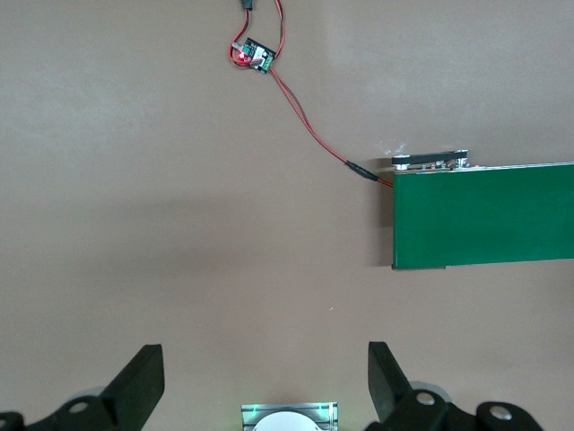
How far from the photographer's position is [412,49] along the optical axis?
52.7 cm

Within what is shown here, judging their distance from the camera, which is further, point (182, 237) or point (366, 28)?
point (182, 237)

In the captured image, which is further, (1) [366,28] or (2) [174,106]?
(2) [174,106]

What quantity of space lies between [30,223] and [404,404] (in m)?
0.710

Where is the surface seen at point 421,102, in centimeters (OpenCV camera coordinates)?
(20.9, -18.4, 54.6)

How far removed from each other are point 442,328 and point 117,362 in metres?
0.634

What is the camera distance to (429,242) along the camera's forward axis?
1.741 ft

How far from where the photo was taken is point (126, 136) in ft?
1.870

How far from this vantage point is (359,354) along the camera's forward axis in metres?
0.665

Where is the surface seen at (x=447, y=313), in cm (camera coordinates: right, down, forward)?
(29.0, 17.4, 63.8)

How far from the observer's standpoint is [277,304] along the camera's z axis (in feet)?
2.106

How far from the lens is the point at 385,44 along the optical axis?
526 millimetres

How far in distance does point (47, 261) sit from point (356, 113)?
607 mm

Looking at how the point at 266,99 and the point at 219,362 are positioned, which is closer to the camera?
the point at 266,99

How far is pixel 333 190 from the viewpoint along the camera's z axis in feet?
1.923

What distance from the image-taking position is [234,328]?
25.86 inches

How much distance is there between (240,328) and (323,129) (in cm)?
39.1

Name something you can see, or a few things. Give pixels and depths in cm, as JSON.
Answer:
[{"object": "small circuit board", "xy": [253, 55], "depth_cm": 52.6}]
